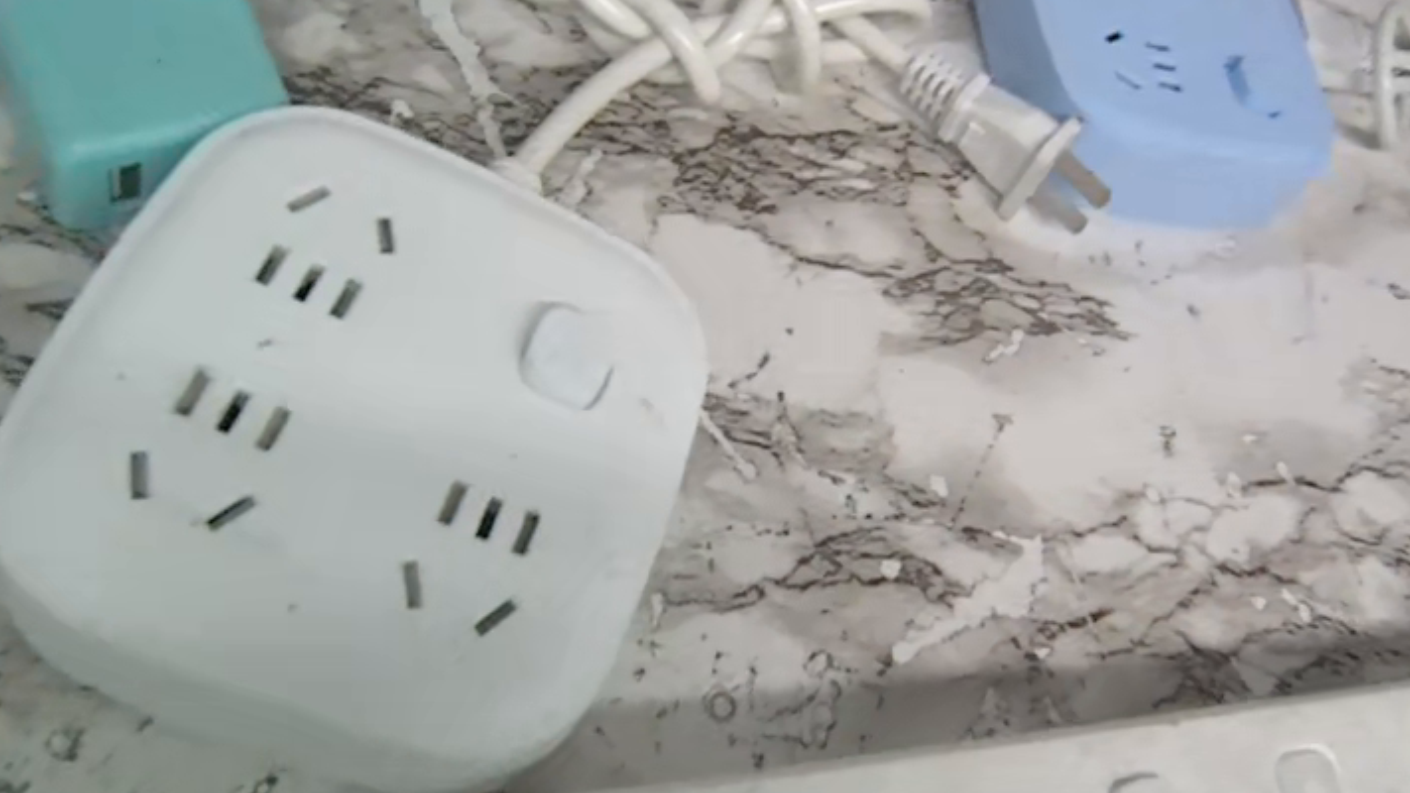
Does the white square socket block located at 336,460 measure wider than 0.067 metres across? yes
